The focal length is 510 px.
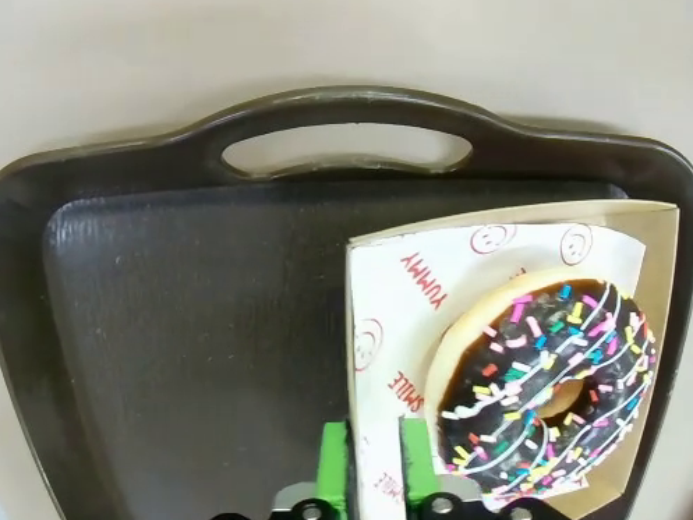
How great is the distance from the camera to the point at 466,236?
15.2 centimetres

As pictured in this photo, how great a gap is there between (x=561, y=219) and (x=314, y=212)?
0.288ft

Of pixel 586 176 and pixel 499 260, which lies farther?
pixel 586 176

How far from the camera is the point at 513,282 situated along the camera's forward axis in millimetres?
157

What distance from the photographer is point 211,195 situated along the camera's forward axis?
181 millimetres

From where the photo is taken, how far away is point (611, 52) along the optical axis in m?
0.175

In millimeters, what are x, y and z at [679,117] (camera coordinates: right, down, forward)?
(146, -66, 183)

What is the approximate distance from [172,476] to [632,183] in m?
0.243

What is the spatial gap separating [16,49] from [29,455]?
0.194m

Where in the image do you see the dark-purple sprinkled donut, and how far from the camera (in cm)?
(497,417), 15.7 cm

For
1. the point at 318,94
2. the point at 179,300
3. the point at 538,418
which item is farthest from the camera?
the point at 179,300

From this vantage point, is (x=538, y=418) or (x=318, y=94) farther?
(x=538, y=418)

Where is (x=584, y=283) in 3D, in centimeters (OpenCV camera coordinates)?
(7.9, 0.7, 15.5)

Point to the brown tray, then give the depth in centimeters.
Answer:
[174, 345], 19.6 centimeters

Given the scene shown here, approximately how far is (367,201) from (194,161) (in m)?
0.064

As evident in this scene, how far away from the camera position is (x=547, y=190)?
0.187 meters

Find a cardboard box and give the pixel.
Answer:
[511,218]

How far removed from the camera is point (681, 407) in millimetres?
228

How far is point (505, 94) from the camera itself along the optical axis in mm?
178

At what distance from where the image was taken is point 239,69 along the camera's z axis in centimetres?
17.1
